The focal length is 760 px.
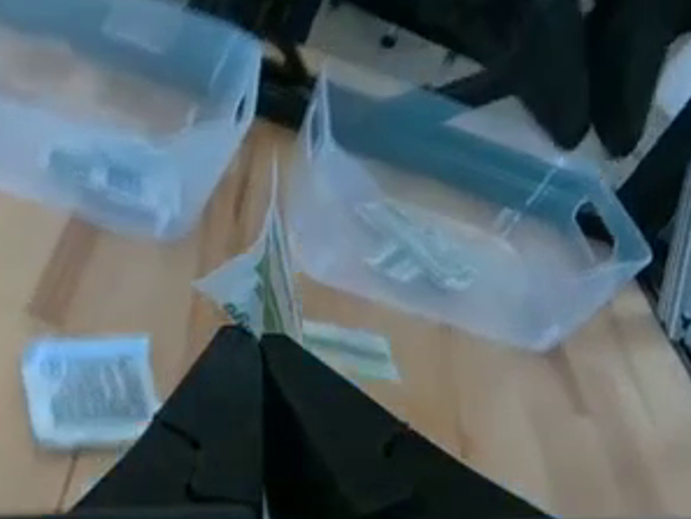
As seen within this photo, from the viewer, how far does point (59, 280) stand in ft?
1.137

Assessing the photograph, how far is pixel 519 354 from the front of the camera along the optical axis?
473 millimetres

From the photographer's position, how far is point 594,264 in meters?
0.501

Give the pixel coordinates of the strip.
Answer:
[271, 280]

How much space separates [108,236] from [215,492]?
1.138ft

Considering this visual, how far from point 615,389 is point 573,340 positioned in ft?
0.127

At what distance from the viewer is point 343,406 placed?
83 millimetres

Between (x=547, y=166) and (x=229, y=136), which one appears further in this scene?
(x=547, y=166)

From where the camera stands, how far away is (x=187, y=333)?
359mm

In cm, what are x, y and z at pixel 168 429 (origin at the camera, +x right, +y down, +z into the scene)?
(-1.8, 1.7, 7.4)

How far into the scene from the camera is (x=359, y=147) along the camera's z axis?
0.576m

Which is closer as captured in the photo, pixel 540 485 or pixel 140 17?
pixel 540 485

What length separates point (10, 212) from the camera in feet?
1.203

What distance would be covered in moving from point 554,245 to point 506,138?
8.2 cm

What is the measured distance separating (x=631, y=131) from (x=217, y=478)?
18.0 cm

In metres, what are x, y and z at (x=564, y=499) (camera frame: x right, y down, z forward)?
(0.101, 0.114, 0.391)

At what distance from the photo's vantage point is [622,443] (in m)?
0.449

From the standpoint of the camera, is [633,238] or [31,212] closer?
[31,212]
